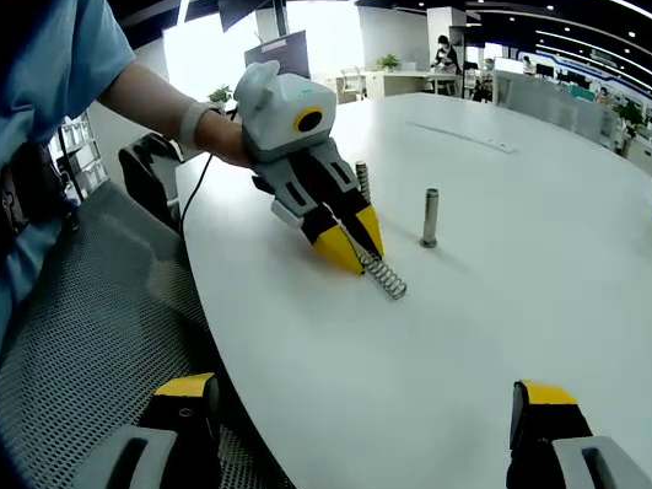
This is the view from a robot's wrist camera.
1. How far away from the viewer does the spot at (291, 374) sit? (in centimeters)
16.7
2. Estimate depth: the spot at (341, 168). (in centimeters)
24.1
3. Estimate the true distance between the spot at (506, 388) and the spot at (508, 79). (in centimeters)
185.9
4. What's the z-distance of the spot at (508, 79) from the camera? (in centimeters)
111.7
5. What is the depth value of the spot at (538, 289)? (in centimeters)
17.1
